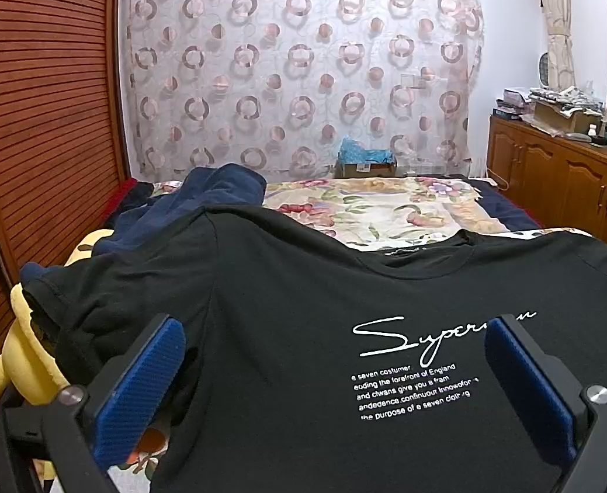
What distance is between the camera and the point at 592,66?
1.393 metres

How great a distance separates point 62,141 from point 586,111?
2.258 meters

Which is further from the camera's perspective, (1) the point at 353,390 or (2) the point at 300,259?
(2) the point at 300,259

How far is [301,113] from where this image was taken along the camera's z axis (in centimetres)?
207.5

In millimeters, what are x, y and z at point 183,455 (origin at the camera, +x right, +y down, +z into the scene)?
(-87, 148, 212)

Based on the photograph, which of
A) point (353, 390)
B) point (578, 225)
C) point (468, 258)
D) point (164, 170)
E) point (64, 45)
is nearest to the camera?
point (353, 390)

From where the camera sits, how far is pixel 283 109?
6.756 feet

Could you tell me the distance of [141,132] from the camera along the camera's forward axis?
2.075m

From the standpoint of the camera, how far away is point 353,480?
199 millimetres

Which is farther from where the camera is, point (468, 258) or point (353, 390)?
point (468, 258)

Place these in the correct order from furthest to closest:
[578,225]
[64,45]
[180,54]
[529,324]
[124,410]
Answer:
[180,54], [578,225], [64,45], [529,324], [124,410]

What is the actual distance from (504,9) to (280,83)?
1.607 meters

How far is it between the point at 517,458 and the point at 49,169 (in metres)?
1.085

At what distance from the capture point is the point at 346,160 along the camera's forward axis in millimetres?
2092

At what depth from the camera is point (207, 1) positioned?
1.716m

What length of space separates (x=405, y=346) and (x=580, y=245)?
340 mm

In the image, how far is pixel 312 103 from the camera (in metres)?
2.051

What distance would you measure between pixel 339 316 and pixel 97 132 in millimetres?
1100

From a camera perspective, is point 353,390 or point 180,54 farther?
point 180,54

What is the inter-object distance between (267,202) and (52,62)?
935 mm

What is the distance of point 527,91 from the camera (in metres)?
1.739

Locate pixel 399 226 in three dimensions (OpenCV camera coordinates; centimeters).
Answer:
(32.3, -6.6, 117.7)

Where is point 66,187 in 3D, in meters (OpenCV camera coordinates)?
(-0.695, -0.153, 0.872)
